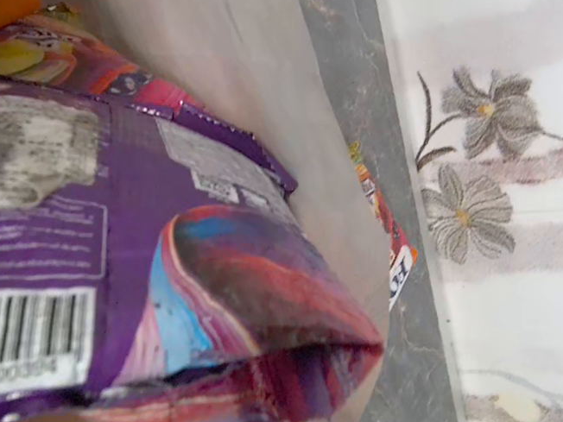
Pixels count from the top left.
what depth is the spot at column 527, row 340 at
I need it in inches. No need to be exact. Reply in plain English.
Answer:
In this image, the depth of the spot at column 527, row 340 is roughly 22 in.
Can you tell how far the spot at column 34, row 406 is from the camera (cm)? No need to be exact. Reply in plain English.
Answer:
The spot at column 34, row 406 is at a depth of 11 cm.
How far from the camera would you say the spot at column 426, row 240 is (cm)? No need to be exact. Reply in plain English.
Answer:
The z-distance from the camera to the spot at column 426, row 240 is 62 cm.
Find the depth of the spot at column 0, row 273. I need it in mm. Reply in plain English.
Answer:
Seen from the camera, the spot at column 0, row 273 lies at a depth of 122 mm.
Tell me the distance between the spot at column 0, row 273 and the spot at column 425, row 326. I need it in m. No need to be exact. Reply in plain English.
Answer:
The 3D distance between the spot at column 0, row 273 and the spot at column 425, row 326 comes to 0.54 m.
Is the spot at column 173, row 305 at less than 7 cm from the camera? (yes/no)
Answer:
no
